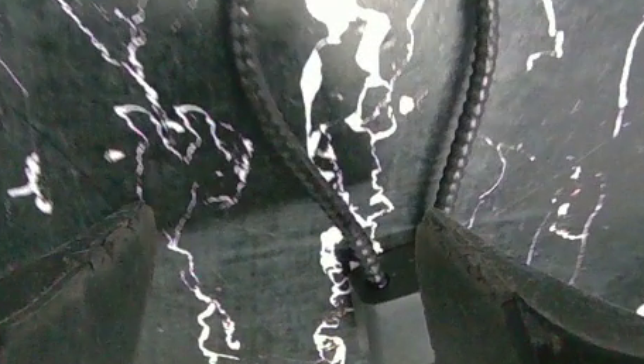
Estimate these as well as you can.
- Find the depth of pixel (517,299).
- I'd say 3.6 inches.
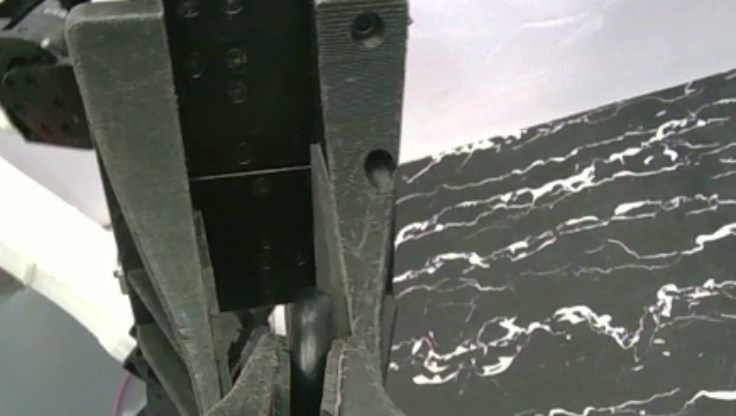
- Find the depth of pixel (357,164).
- I'd say 7.0 inches.
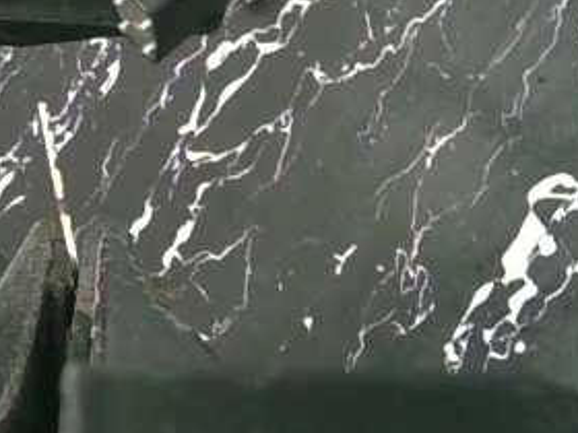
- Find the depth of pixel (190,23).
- I'd say 9.9 inches.
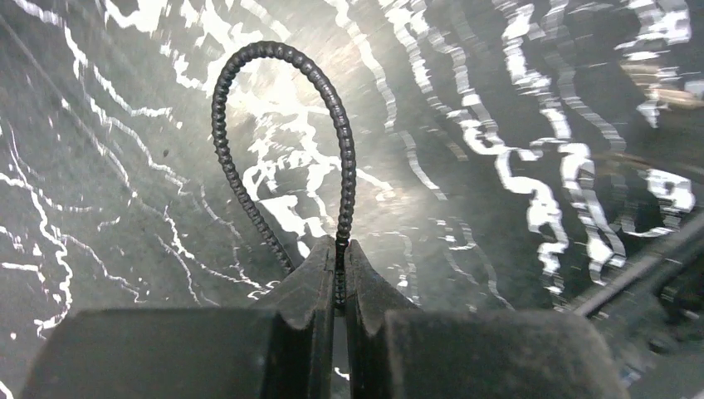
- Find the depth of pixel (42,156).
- I'd say 7.6 inches.
